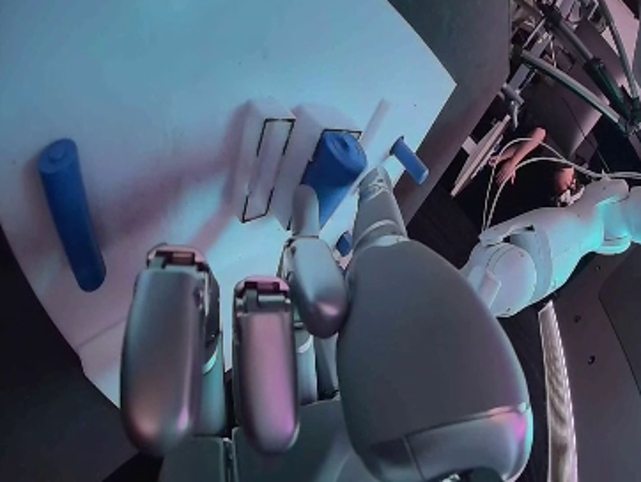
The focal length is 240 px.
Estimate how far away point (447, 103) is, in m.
0.295
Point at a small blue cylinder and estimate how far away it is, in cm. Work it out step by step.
Position in the image: (337, 162)
Edges: (311, 162), (348, 189)
Apparent size = sqrt((348 - 311)^2 + (189 - 162)^2) = 46 px
Physical size: about 2.3 cm
Distance from the camera = focal length * physical size / apparent size = 240 * 2.3 / 46 = 12.0 cm
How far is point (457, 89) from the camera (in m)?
0.288
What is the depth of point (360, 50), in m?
0.118
